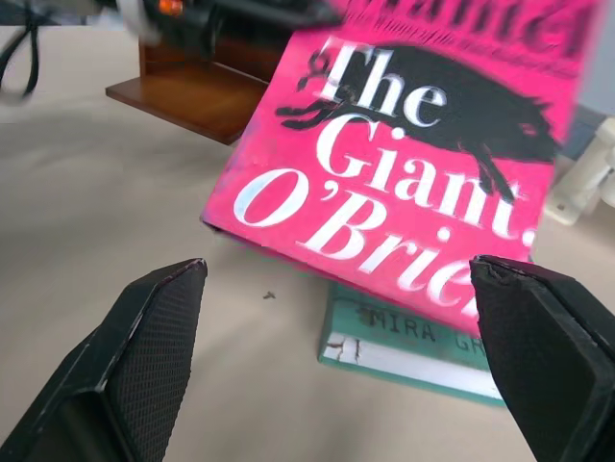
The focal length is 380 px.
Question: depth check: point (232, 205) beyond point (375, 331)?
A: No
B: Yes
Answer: A

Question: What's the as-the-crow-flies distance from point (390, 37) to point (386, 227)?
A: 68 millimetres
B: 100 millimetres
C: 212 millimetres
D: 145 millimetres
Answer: B

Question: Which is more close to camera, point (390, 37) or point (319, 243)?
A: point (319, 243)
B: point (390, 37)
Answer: A

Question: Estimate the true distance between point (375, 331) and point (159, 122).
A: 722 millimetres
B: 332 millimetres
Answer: B

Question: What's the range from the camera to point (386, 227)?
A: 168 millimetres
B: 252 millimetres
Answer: A

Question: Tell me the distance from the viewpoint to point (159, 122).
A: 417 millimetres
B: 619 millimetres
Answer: A

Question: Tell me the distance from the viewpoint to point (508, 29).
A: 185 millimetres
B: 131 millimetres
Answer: A

